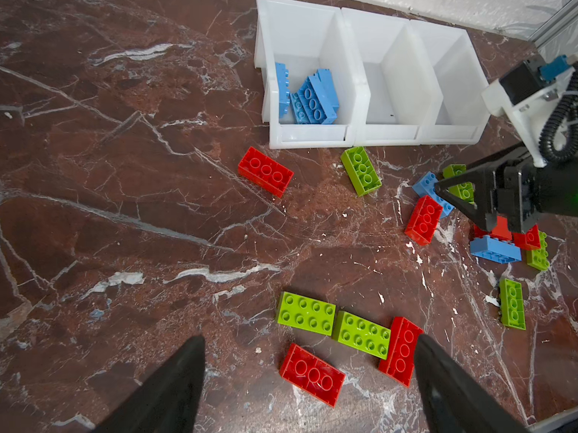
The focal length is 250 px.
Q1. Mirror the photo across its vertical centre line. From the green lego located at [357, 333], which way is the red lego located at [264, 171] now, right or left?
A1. right

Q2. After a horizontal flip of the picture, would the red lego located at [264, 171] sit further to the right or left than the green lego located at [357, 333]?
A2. right

